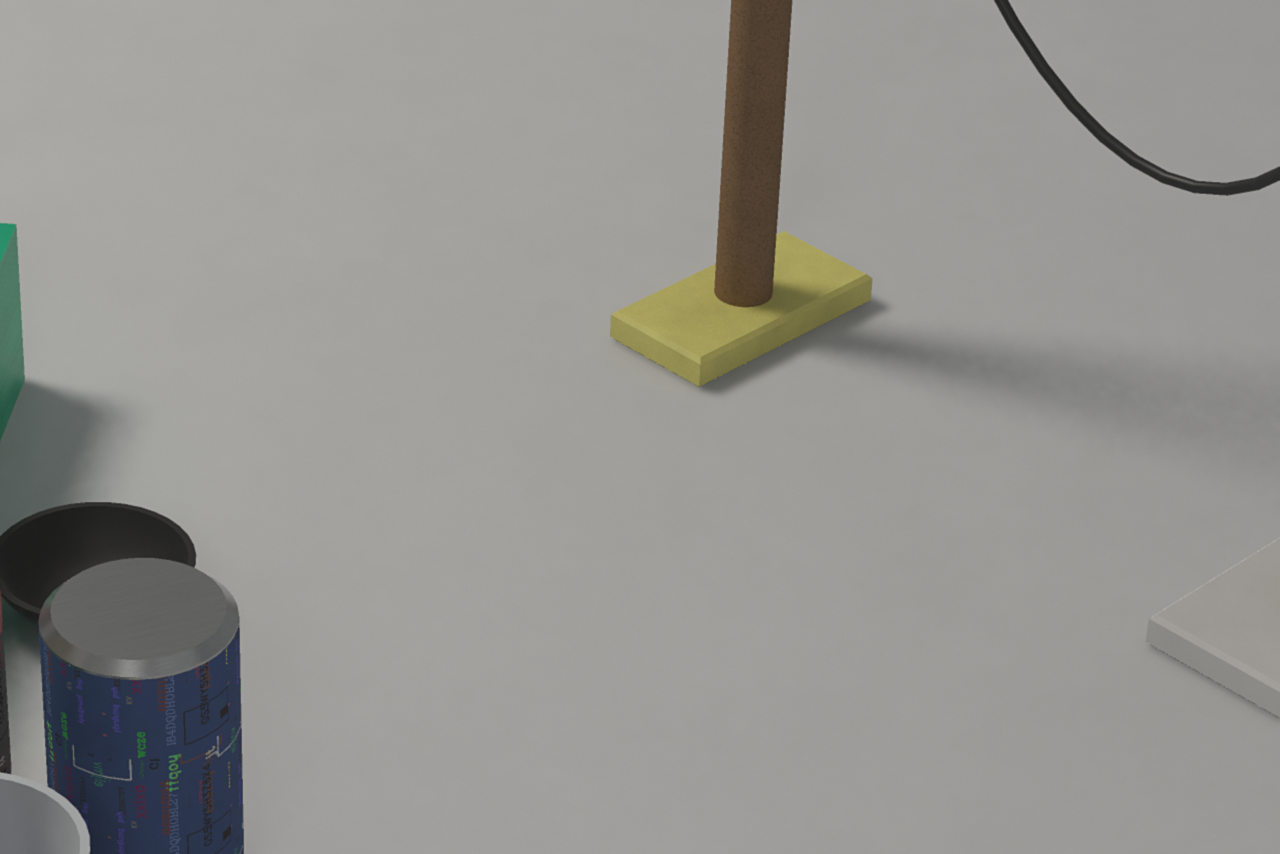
**What's the camera's distance to pixel (x=901, y=280)?**
Around 1.73 meters

**For this image, determine the depth of pixel (x=951, y=103).**
Around 1.87 meters

**between pixel (x=15, y=788) and pixel (x=1028, y=746) which is further from camera**
Pixel (x=1028, y=746)

**How far into the scene is pixel (x=10, y=595), counting from the camera?**
Around 1.46 meters

**distance camera pixel (x=662, y=369)**
Around 1.66 meters

**What's the depth of pixel (x=843, y=360) in this frame?**
Around 1.67 meters

**What distance is there between pixel (x=951, y=103) and pixel (x=843, y=360)?**
Around 0.24 meters

